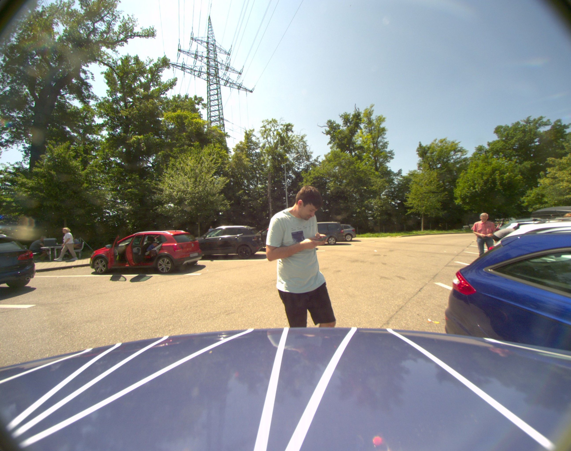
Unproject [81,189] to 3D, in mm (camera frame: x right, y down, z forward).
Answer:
(-12005, -2222, 11743)

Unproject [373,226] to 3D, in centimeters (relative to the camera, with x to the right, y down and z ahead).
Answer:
(1414, -21, 3259)

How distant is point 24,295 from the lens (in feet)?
18.0

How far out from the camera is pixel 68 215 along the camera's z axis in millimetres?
11912

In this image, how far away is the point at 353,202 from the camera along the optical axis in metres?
26.7

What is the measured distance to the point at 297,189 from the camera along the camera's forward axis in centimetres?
2722

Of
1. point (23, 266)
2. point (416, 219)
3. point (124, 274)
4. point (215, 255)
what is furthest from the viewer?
point (416, 219)

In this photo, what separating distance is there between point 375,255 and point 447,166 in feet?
134

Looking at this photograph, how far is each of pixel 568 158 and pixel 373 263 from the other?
59.9 ft

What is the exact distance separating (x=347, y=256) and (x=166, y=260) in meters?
7.90

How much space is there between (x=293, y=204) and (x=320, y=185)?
6.01m

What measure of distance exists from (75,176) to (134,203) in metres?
9.71

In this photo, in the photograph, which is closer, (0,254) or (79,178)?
(0,254)

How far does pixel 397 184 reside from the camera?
36.1m

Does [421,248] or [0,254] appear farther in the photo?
[421,248]

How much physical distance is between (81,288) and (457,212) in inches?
1896

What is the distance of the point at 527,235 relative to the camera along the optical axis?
3.47 metres

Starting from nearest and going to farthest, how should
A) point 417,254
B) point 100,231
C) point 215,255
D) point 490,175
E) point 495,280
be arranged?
point 495,280
point 215,255
point 417,254
point 100,231
point 490,175

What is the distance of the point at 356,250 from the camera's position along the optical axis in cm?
1242

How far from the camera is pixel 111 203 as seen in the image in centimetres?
1965

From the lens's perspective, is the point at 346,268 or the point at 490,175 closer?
the point at 346,268

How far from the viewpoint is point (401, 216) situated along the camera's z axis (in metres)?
34.7

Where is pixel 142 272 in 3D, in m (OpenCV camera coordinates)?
(-5.62, 1.76, 7.82)
